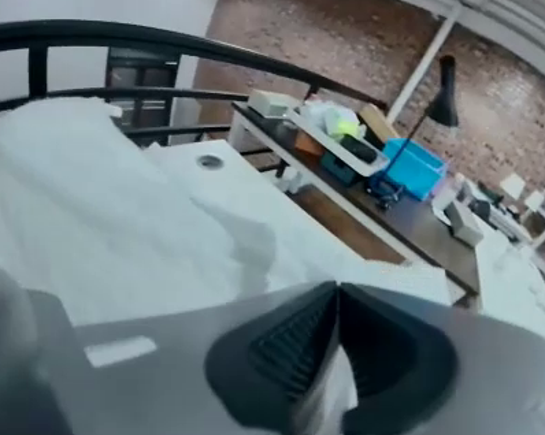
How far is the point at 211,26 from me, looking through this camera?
171.7 inches
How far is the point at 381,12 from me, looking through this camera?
65.7 inches
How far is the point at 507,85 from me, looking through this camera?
38.2 inches
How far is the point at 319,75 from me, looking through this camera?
44.5 inches
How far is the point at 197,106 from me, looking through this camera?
207.2 inches
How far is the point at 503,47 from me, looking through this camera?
32.1 inches
